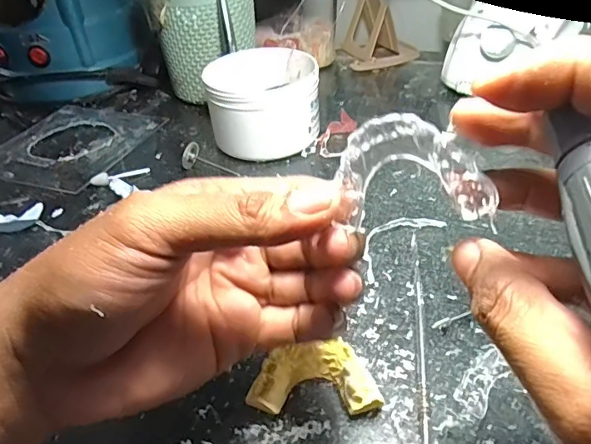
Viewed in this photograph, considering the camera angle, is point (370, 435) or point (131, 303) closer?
point (131, 303)

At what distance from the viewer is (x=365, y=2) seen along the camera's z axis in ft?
1.84

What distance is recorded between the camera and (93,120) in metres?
0.49

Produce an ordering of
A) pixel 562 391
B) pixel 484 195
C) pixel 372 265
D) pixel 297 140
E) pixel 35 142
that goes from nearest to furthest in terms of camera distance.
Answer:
pixel 562 391 → pixel 484 195 → pixel 372 265 → pixel 297 140 → pixel 35 142

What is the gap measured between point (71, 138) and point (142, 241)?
350 millimetres

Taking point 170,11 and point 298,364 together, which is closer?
point 298,364

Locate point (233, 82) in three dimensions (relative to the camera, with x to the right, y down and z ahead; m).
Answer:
(-0.050, -0.111, 0.405)

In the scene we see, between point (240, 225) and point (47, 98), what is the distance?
0.45 m

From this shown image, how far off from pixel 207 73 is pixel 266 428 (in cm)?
28.1

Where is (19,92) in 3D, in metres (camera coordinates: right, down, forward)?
(-0.286, -0.134, 0.523)

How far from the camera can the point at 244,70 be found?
41.4 cm

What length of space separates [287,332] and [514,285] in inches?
4.14

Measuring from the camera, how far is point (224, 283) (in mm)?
212

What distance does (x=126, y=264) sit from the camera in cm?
16.1

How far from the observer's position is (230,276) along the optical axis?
0.696 ft

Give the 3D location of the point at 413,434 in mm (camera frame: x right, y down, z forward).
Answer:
(52, 93, 222)

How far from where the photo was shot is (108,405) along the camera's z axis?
185 mm

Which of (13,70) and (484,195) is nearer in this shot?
(484,195)

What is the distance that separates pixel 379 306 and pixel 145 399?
0.14 metres

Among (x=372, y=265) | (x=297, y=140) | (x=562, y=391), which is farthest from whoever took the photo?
(x=297, y=140)

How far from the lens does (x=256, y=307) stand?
0.21 meters

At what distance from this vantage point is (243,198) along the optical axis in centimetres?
17.0

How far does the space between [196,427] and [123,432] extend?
3.5cm
